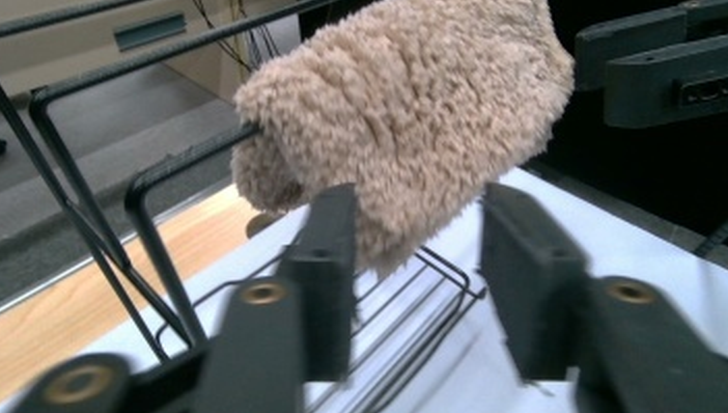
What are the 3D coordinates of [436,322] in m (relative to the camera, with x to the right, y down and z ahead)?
(0.061, 0.097, 0.376)

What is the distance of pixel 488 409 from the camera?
0.33 m

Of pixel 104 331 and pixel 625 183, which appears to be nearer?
pixel 104 331

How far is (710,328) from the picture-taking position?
1.242 ft

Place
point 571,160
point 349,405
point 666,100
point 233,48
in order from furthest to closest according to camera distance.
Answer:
point 233,48 > point 571,160 > point 349,405 > point 666,100

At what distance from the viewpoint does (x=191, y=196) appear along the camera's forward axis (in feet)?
4.71

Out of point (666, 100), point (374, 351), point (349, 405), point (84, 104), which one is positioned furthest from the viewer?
point (84, 104)

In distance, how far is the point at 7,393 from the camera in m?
0.34

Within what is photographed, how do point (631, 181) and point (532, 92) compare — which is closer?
point (532, 92)

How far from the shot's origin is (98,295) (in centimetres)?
40.6

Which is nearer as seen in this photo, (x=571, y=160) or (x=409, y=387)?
(x=409, y=387)

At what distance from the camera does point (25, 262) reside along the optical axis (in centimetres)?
116.4

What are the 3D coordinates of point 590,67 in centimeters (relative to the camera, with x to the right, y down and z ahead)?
(9.1, -5.6, 17.7)

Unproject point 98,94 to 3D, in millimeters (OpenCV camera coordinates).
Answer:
(-1037, -439, 1760)

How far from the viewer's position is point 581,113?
1264mm

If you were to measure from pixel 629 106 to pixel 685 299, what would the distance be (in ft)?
1.12

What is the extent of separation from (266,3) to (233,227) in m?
1.34

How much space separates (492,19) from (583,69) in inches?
1.91

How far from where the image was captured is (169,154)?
1500mm

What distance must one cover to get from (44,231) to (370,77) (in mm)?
1412

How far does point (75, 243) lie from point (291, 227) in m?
1.04

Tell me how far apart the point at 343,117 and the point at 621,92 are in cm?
9.7

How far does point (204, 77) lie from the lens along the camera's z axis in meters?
1.78
